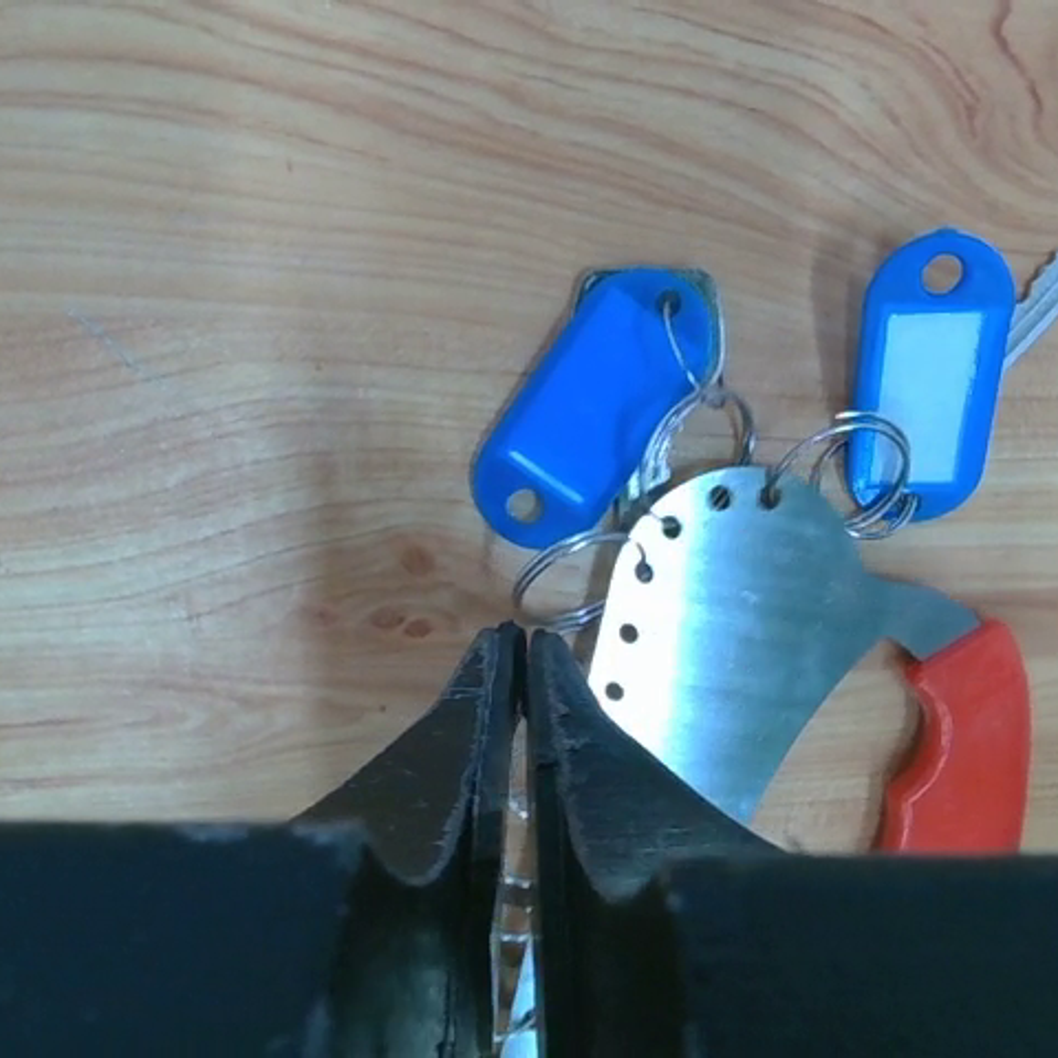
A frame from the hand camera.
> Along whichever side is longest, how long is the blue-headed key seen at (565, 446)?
approx. 5.0 cm
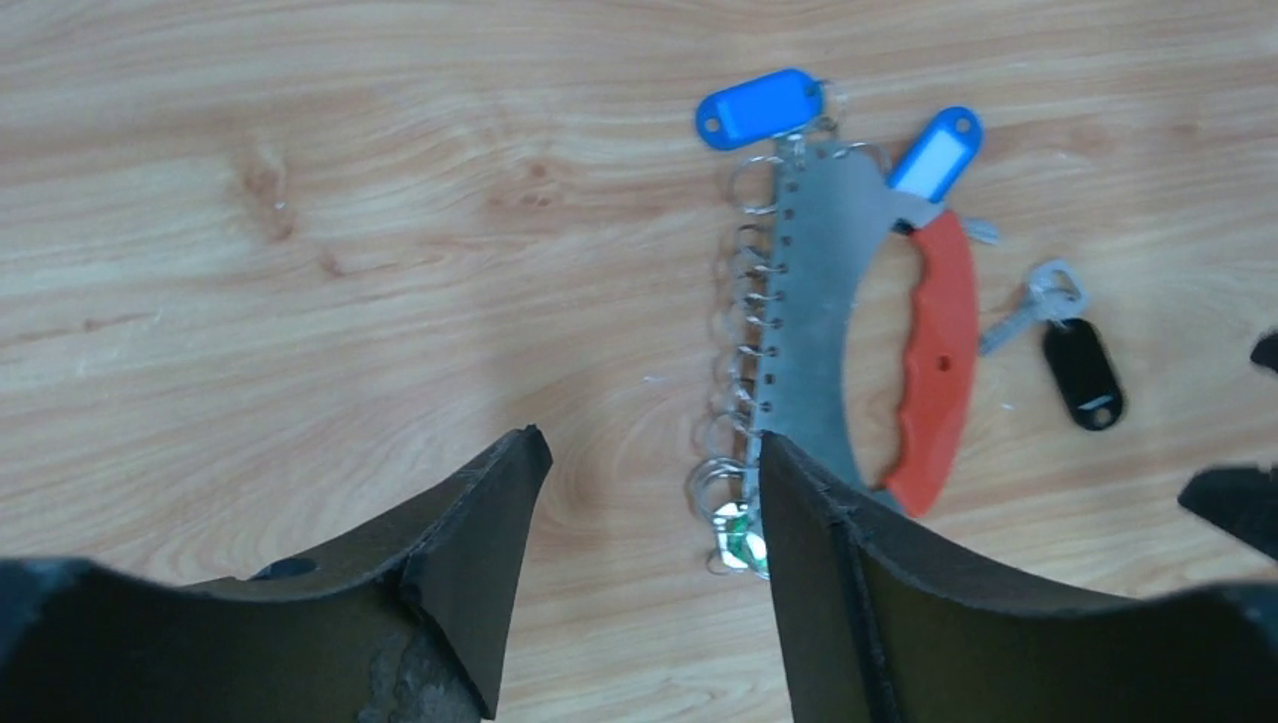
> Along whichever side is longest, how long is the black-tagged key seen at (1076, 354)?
approx. 4.6 cm
